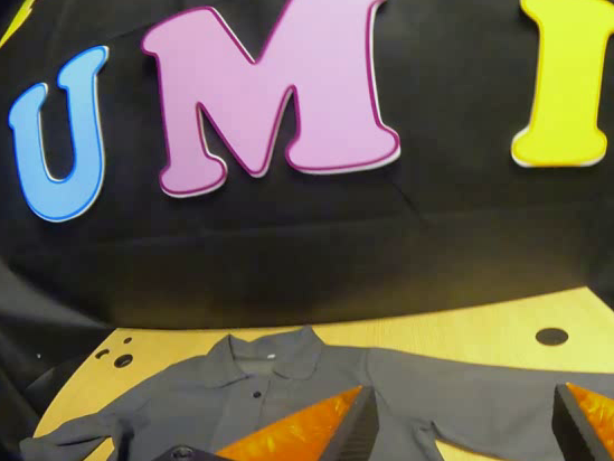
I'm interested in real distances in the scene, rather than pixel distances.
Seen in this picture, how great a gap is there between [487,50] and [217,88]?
0.34 m

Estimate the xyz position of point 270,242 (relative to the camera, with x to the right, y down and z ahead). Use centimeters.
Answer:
(-5.6, 1.9, 53.9)

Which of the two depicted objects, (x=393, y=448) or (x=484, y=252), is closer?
(x=393, y=448)

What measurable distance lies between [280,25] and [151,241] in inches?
16.38

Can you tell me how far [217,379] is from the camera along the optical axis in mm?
537

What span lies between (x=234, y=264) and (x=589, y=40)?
0.64m

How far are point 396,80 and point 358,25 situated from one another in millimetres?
93

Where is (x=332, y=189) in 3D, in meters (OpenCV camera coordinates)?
(0.033, -0.060, 0.473)

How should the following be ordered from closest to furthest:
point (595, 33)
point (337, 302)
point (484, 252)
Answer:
point (595, 33), point (484, 252), point (337, 302)

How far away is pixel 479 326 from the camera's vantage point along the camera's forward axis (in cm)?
52.1

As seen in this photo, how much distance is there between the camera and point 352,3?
354 millimetres

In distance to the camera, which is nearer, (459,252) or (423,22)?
(423,22)

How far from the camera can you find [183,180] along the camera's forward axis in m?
0.50

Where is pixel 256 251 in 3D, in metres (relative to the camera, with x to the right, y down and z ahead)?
(-0.079, 0.035, 0.553)

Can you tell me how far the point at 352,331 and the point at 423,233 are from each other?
24.3cm

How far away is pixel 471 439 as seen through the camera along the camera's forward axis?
31.1 cm

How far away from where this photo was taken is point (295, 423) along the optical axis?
115mm

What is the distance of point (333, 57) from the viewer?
15.27 inches

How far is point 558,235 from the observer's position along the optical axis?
1.466 feet

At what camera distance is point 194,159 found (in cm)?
48.1

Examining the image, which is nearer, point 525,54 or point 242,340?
point 525,54

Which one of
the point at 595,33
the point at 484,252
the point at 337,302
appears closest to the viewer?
the point at 595,33

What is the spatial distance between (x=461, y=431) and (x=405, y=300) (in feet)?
0.90
